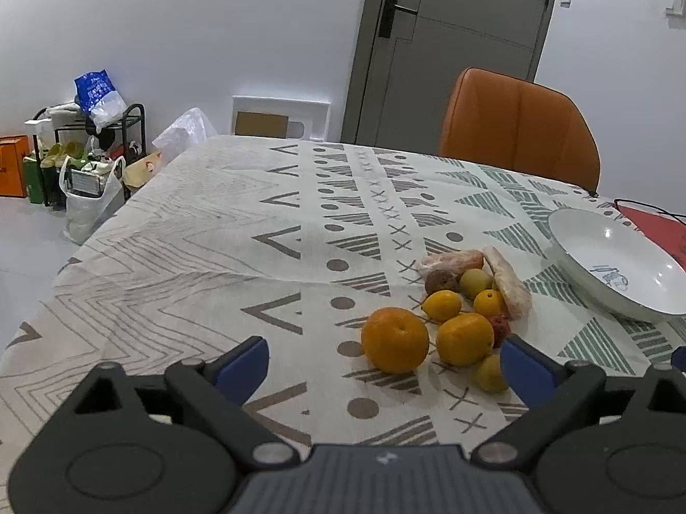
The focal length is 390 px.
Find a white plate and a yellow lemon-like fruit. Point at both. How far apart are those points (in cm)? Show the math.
White plate: pixel (623, 269), depth: about 40.3 cm
Yellow lemon-like fruit: pixel (465, 337), depth: about 23.1 cm
Offset across the image: about 24.0 cm
Depth offset = 40.3 - 23.1 = 17.2 cm
Total distance = sqrt(offset across the image^2 + depth offset^2) = sqrt(24.0^2 + 17.2^2) = 29.5 cm
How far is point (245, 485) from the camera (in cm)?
4.9
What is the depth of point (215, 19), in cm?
134.7
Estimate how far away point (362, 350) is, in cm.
24.2
